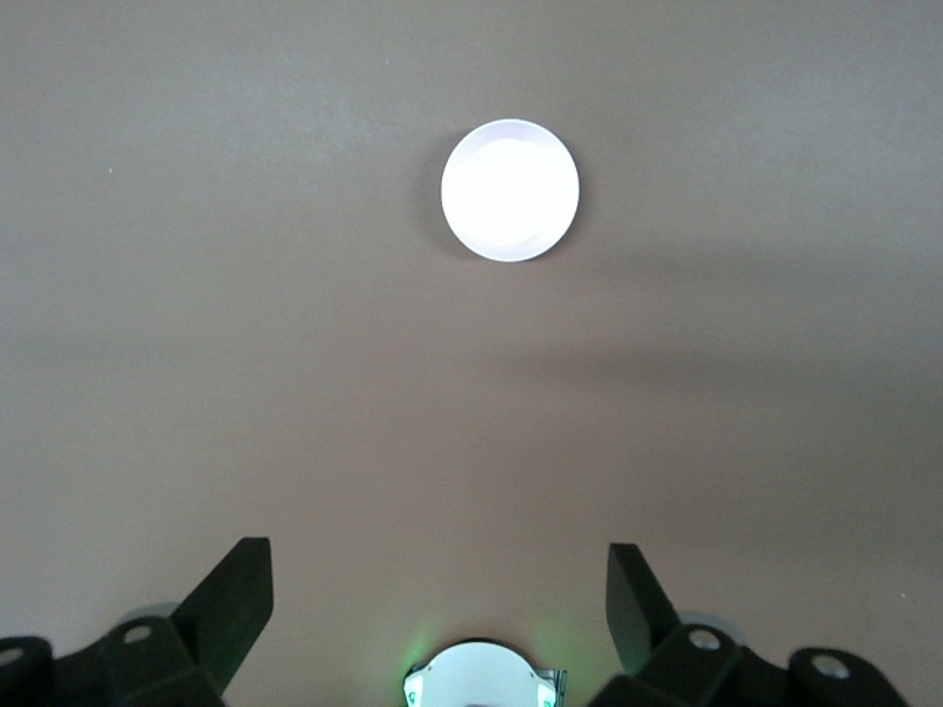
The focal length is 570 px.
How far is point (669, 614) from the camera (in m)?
0.116
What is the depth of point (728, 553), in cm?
63.7
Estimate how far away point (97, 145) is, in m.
0.539
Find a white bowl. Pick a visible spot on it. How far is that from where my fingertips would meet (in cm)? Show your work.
Where the fingertips would meet: pixel (440, 575), depth ~ 16.4 cm
White bowl: pixel (509, 177), depth ~ 53.5 cm
Ahead = object depth - fingertip depth = 53.5 - 16.4 = 37.1 cm
Right of the fingertips ~ 4.1 cm
Down from the fingertips ~ -23.3 cm
Distance = sqrt(ahead**2 + right**2 + down**2) = sqrt(37.1**2 + 4.1**2 + (-23.3)**2) = 44.0 cm
